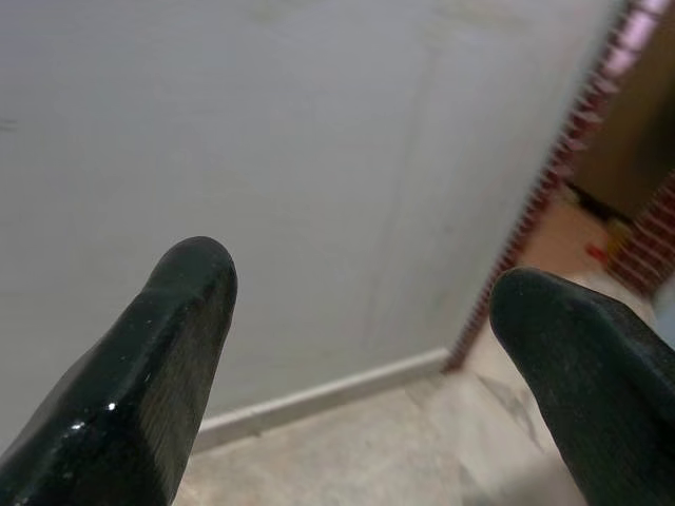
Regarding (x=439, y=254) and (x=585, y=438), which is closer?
(x=585, y=438)

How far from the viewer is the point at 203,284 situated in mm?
80

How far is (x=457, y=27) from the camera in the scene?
546mm

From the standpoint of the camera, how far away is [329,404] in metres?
0.968

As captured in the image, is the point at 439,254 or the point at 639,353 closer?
the point at 639,353

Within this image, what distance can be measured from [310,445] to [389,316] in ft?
1.046

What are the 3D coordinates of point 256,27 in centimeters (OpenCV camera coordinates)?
(-8.8, -23.5, 45.5)

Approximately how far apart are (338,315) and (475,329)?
1.284ft

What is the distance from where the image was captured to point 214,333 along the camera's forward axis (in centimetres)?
8.6

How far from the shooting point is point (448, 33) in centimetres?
54.6

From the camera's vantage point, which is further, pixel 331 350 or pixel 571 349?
pixel 331 350

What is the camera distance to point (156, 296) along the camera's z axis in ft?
0.243

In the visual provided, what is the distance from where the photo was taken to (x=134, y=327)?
6.5 centimetres

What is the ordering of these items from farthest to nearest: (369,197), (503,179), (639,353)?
(503,179) > (369,197) > (639,353)

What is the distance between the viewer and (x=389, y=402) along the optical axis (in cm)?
101.2

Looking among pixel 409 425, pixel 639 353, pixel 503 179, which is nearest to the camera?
pixel 639 353

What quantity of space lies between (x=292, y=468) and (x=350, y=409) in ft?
0.602

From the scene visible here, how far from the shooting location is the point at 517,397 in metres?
1.084

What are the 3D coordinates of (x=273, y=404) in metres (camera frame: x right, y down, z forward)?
(-0.139, 0.325, 0.899)

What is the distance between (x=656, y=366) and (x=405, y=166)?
2.008 ft

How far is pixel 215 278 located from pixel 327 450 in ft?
2.990

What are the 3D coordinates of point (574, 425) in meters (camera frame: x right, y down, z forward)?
(0.042, 0.032, 0.076)
